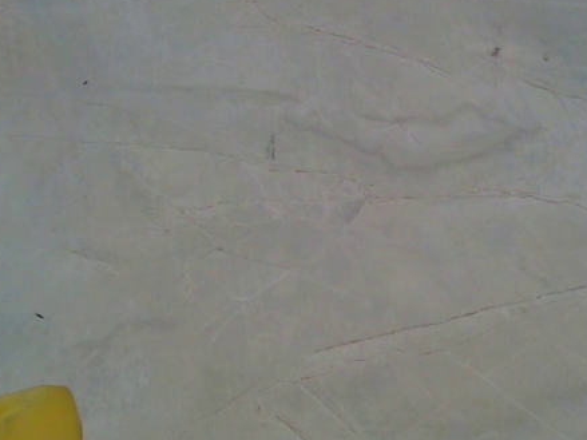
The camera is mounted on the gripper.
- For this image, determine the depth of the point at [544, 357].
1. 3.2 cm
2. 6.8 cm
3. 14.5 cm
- 3
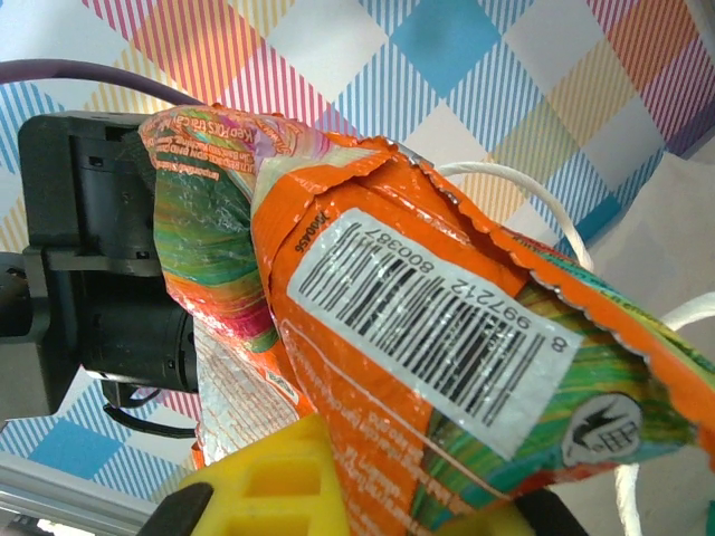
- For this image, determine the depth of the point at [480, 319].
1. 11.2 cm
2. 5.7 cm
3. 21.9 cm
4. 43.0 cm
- 2
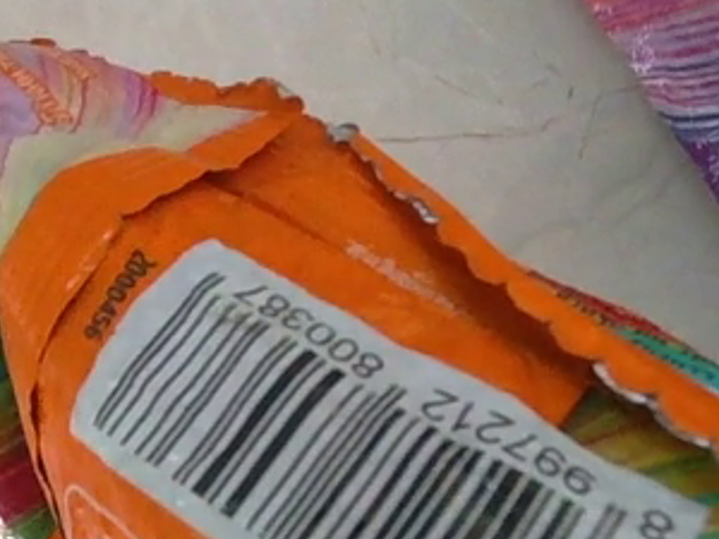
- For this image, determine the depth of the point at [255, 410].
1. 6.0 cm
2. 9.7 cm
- 1
